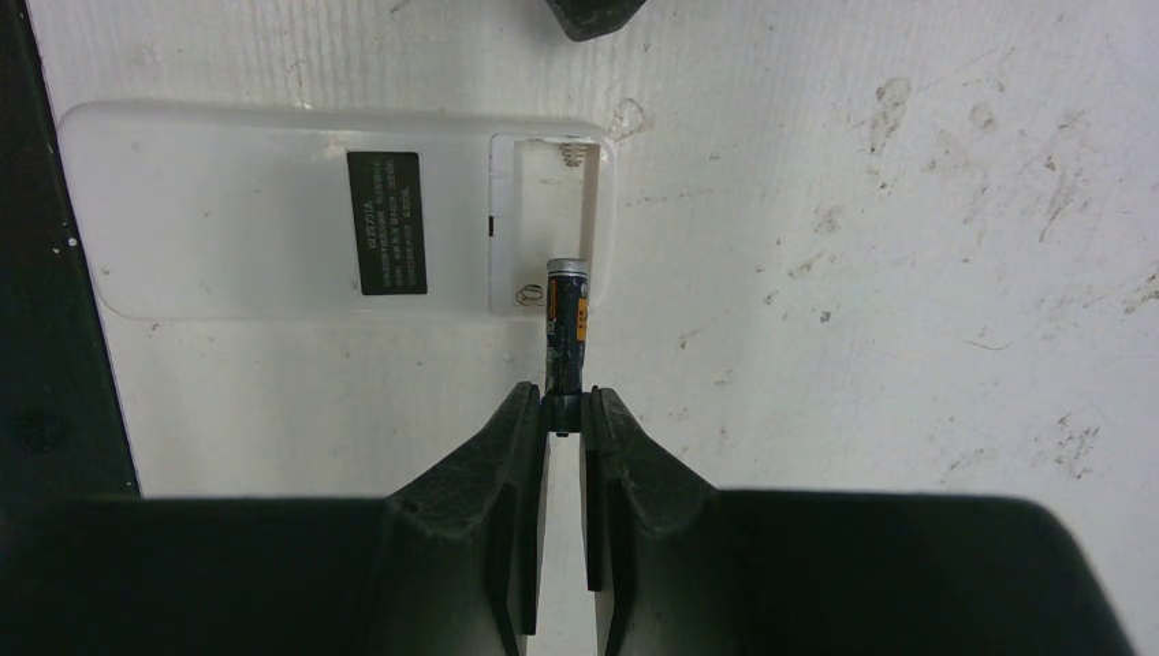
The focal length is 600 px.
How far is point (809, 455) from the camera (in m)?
0.22
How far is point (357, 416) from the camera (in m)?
0.19
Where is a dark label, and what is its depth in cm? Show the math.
Pixel: (384, 171)
Edge pixels: (382, 154), (392, 294)
Apparent size = √((392 - 382)² + (294 - 154)²) = 140 px
Actual size ≈ 3.6 cm
Depth = focal length · actual size / apparent size = 600 · 3.6 / 140 = 15.4 cm
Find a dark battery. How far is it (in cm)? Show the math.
Pixel: (565, 269)
Edge pixels: (565, 432), (568, 259)
Apparent size = √((568 - 565)² + (432 - 259)²) = 173 px
Actual size ≈ 4.1 cm
Depth = focal length · actual size / apparent size = 600 · 4.1 / 173 = 14.2 cm
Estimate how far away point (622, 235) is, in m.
0.18
